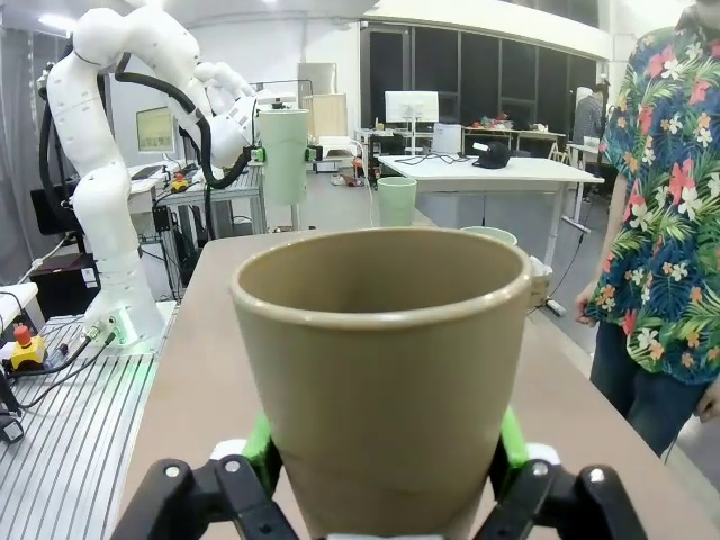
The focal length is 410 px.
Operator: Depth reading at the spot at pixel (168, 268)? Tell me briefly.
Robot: Estimated at 93.2 in.
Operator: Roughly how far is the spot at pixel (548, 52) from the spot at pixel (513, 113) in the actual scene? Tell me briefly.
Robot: About 50.7 in.
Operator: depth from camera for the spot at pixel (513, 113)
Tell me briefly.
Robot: Approximately 230.3 in.
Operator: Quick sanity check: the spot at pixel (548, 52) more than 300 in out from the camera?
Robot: Nope
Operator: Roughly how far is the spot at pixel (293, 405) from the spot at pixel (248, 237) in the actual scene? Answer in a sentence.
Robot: My estimate is 39.3 in.
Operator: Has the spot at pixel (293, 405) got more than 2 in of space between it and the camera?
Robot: Yep
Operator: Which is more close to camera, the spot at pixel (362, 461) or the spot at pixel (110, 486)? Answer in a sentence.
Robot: That's the spot at pixel (362, 461).
